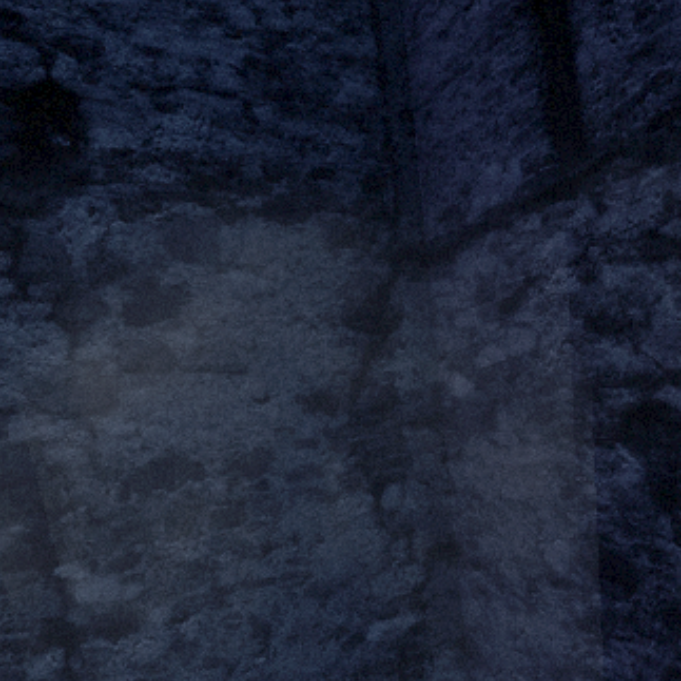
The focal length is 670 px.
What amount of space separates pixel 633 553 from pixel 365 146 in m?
2.39

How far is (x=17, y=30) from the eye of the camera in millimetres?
3031

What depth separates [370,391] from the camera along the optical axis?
3.40 meters

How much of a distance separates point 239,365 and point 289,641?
4.20ft

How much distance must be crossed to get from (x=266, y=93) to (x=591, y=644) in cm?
290

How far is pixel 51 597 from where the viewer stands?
8.96ft

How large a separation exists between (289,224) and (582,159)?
4.73ft

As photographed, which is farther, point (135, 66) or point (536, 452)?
point (135, 66)

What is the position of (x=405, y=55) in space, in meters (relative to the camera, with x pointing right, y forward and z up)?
(0.38, 3.80, 1.58)

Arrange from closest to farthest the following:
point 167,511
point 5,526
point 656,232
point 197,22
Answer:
1. point 656,232
2. point 5,526
3. point 167,511
4. point 197,22

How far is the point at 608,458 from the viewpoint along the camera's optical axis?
244 centimetres

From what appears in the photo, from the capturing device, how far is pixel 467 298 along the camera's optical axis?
3294mm

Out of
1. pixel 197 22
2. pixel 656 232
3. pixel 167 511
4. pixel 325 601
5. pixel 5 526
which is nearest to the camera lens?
pixel 656 232

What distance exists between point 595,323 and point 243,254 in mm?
1650

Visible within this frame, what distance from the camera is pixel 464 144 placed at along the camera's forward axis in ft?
10.8

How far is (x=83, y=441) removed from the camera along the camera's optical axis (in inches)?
113

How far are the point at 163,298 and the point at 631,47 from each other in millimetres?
2126

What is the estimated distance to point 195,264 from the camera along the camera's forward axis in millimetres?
3163

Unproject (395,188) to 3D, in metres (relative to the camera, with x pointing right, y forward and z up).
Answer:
(0.31, 3.64, 0.81)

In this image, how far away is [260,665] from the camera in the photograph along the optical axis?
2.99 meters

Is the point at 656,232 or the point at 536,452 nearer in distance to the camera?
the point at 656,232

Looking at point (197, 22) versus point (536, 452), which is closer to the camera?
point (536, 452)

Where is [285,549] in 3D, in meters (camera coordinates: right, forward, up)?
(-0.24, 3.11, -0.97)
